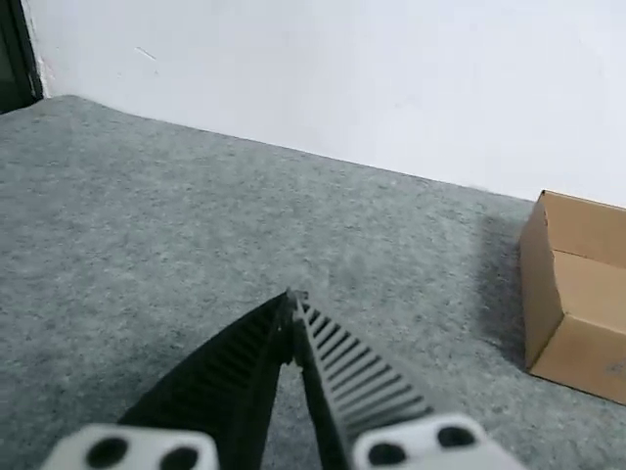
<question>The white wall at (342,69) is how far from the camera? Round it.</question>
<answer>0.42 meters</answer>
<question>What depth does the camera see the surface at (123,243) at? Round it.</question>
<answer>0.32 meters</answer>
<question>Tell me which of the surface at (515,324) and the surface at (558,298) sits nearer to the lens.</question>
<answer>the surface at (558,298)</answer>
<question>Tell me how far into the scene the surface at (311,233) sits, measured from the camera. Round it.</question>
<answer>0.36 meters</answer>
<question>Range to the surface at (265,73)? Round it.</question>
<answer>0.44 meters</answer>
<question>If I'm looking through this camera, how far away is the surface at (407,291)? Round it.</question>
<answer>0.31 meters</answer>
